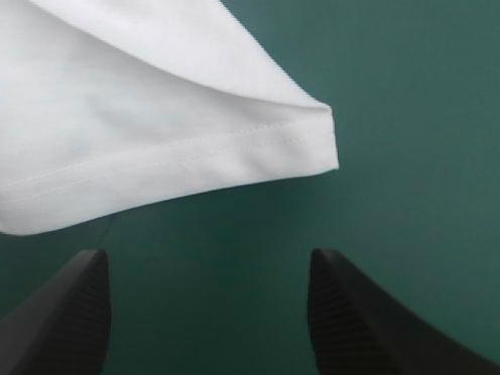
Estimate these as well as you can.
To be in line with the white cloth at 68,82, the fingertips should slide 0.050 metres left.
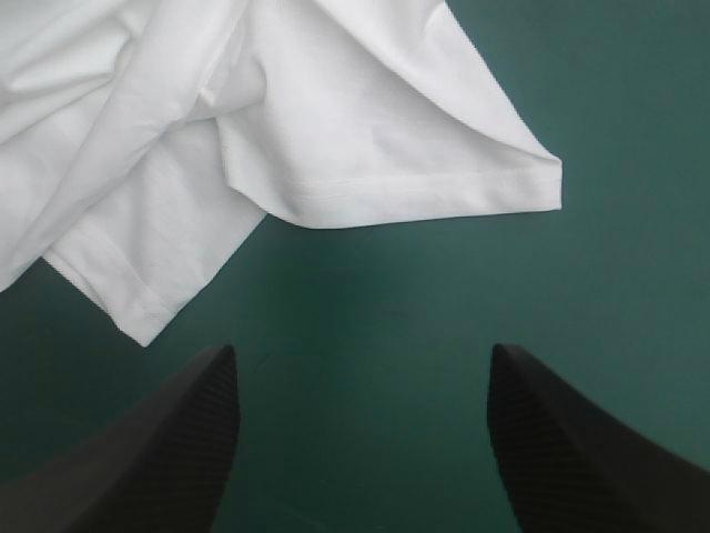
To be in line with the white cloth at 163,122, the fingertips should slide 0.081 metres left.
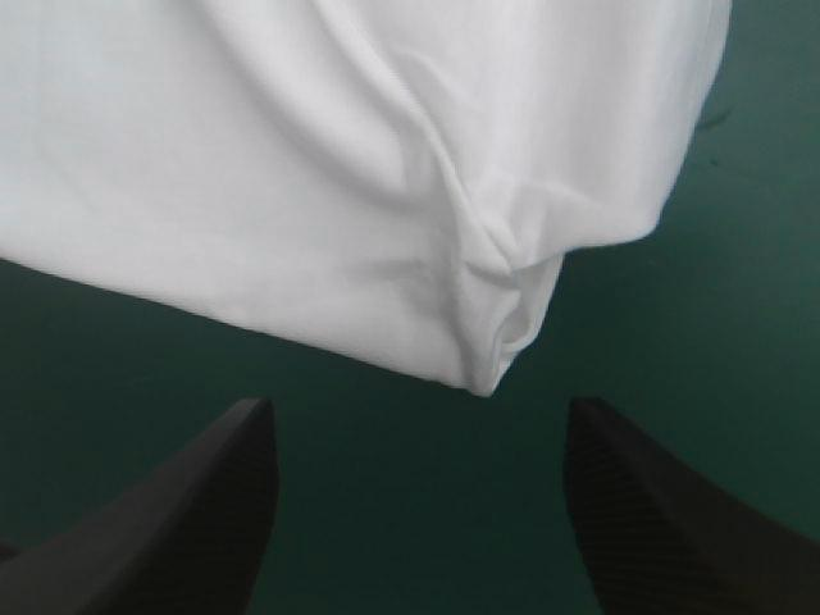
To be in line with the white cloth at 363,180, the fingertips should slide 0.014 metres left.
